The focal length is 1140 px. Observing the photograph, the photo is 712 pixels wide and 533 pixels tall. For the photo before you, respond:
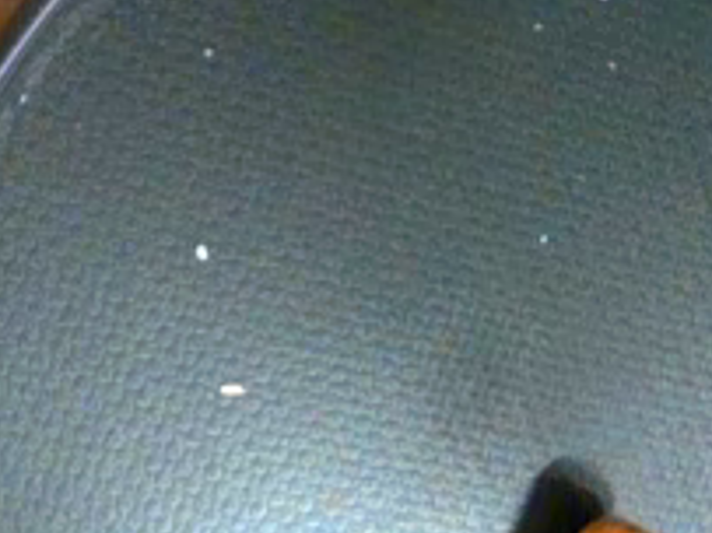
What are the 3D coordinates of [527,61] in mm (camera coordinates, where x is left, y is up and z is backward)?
(-47, 59, -345)

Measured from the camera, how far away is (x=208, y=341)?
0.33 meters

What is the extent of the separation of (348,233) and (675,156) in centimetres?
10.9

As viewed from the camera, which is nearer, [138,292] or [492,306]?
[138,292]

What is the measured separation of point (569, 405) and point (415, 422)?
0.177 ft

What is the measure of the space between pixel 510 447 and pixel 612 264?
65 mm

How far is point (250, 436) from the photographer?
339 mm

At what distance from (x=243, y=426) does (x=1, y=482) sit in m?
0.07

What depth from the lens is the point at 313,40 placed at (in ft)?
1.03

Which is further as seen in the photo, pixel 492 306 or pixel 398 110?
pixel 492 306

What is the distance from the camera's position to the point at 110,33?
0.29m

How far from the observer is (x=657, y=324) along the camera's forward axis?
0.39 metres

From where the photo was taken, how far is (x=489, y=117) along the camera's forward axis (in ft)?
1.13

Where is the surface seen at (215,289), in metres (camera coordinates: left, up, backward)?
(0.040, -0.006, -0.321)

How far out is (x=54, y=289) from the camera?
30.0 cm

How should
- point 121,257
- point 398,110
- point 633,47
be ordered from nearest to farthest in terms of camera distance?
point 121,257 < point 398,110 < point 633,47

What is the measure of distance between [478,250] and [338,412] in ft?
0.21

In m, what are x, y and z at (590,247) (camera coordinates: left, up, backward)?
(-0.069, 0.006, -0.373)

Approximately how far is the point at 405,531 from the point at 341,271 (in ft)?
0.30

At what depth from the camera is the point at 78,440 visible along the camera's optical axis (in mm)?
315

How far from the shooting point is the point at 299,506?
0.35 m

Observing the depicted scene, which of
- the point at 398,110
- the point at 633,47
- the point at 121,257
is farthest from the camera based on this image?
the point at 633,47
